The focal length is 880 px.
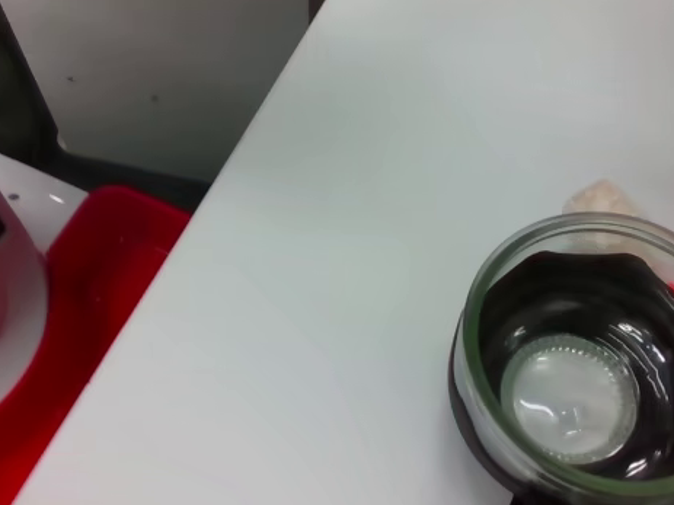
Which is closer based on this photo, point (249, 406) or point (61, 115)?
point (249, 406)

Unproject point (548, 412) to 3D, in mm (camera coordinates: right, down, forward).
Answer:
(61, 46, 255)

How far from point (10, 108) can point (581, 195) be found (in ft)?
3.023

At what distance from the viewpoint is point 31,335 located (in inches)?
27.98

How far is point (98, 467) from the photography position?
254 mm

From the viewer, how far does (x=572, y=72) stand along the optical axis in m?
0.318

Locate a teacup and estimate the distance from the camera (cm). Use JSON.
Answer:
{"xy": [603, 374], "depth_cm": 25.9}

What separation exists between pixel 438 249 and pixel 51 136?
0.936m

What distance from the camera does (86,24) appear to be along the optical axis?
0.878 meters

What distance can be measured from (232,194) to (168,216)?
0.503 m

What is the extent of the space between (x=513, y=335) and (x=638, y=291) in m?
0.037

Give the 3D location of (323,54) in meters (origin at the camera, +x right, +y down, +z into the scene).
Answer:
(-0.005, -0.072, 0.322)

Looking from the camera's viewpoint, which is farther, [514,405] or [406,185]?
[406,185]

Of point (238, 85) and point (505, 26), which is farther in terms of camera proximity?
point (238, 85)

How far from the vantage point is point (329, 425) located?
259mm

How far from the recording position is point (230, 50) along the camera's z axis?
86.2 cm

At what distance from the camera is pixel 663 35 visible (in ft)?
1.066

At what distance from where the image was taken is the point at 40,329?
71.5cm
